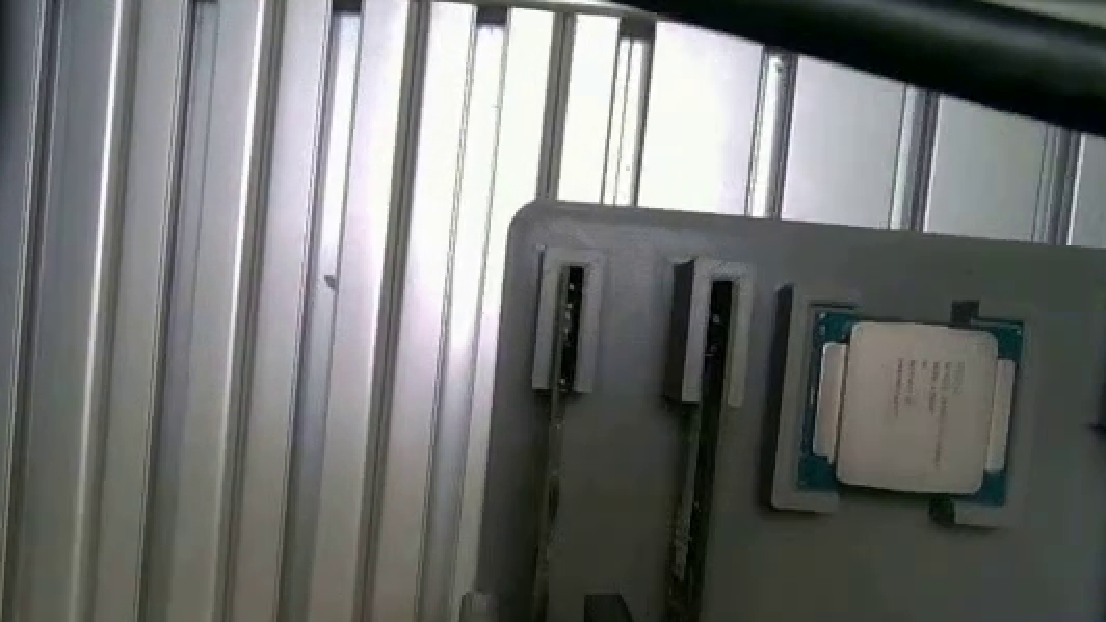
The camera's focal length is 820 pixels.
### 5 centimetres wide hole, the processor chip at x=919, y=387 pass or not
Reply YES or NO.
YES

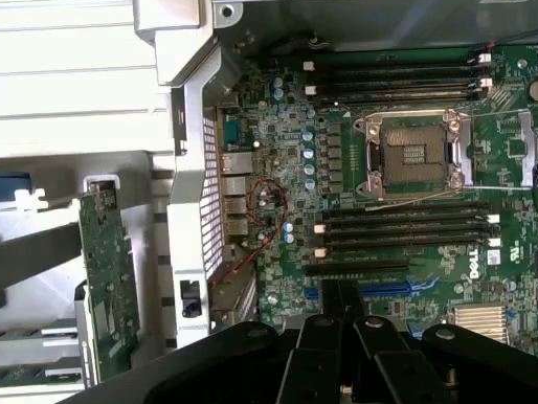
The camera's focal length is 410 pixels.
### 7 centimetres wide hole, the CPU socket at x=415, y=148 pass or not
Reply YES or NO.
NO

